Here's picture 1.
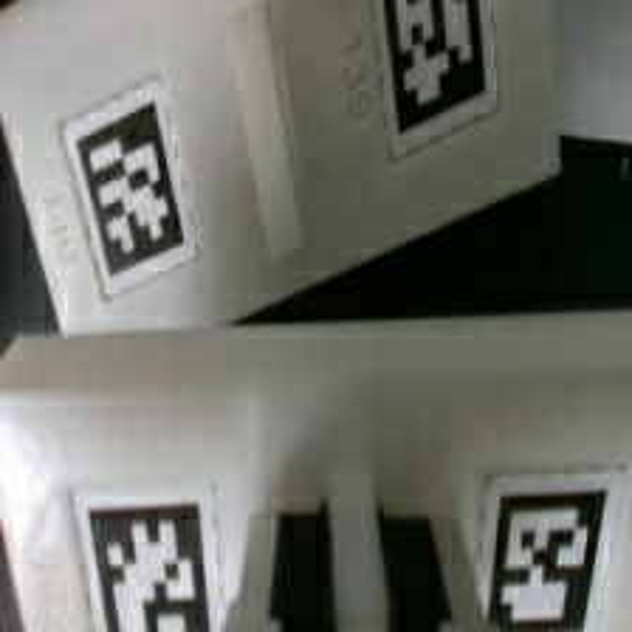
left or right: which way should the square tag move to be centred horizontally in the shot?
right
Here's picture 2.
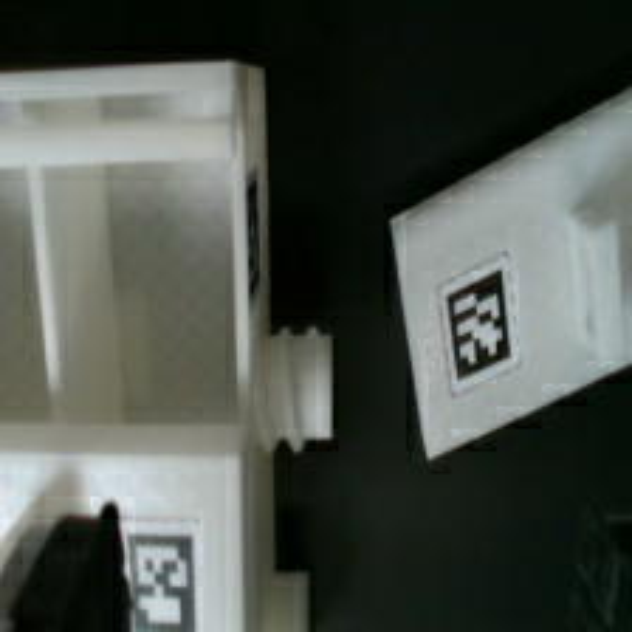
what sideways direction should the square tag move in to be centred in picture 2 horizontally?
left
